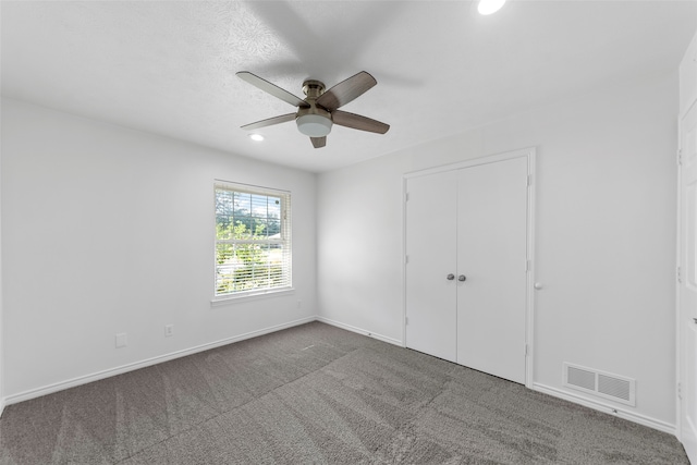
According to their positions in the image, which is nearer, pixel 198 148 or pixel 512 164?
pixel 512 164

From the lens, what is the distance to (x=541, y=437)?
6.18 ft

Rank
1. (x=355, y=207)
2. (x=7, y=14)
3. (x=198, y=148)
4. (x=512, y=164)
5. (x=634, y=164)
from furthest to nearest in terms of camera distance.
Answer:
1. (x=355, y=207)
2. (x=198, y=148)
3. (x=512, y=164)
4. (x=634, y=164)
5. (x=7, y=14)

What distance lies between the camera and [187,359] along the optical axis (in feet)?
10.2

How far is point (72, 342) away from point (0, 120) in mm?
1960

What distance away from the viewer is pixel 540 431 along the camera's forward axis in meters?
1.94

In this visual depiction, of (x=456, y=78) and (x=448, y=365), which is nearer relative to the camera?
(x=456, y=78)

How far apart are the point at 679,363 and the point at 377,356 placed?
237 centimetres

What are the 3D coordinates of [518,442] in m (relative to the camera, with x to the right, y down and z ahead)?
(1.13, 1.39, 1.83)

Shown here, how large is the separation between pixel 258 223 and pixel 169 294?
1414 mm

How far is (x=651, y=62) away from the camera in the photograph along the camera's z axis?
183cm

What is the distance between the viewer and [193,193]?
3338 mm

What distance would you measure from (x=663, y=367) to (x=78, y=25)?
13.9 feet

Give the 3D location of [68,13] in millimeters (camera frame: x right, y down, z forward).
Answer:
(-1451, -1132, 1431)

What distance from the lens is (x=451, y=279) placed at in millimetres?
3035

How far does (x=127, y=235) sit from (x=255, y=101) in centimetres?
195

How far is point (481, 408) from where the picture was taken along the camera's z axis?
2.20 m

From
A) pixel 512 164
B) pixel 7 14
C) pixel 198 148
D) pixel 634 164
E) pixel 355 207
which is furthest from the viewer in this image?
pixel 355 207

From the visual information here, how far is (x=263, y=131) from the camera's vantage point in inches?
115

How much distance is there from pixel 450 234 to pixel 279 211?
253 centimetres

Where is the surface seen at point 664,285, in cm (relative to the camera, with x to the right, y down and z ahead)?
(221, 37, 193)

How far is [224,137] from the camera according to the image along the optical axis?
122 inches

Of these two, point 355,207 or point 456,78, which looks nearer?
point 456,78
